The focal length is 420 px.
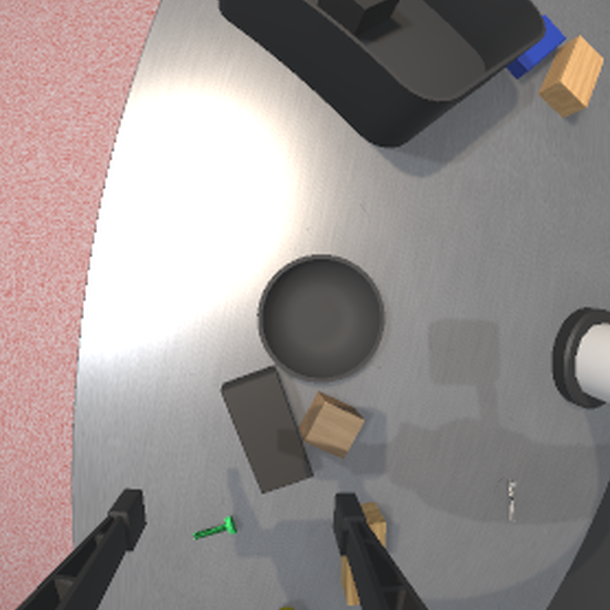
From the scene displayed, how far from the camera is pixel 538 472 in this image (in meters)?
0.326

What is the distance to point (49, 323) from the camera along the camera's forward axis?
918 mm

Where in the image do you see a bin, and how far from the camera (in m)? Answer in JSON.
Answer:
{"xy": [415, 40], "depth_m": 0.296}

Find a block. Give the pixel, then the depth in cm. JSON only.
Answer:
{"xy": [266, 428], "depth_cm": 26.8}

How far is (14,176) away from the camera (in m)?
0.893

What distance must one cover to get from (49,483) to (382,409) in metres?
1.062

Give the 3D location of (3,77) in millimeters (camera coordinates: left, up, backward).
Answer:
(819, 720, -873)

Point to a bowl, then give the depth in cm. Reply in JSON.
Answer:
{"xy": [321, 319], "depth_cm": 29.2}

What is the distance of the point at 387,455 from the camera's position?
306 millimetres

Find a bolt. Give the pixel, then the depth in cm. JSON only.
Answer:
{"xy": [218, 529], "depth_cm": 28.2}

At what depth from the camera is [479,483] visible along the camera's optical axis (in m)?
0.318

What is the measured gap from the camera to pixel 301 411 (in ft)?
0.973

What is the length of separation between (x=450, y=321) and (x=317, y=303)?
105mm

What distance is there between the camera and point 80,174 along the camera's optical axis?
91.8cm

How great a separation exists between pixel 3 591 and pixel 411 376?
1.526m

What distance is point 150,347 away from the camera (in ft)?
0.924

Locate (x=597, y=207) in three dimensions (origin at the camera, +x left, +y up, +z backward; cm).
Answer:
(-27.3, 10.7, -32.5)
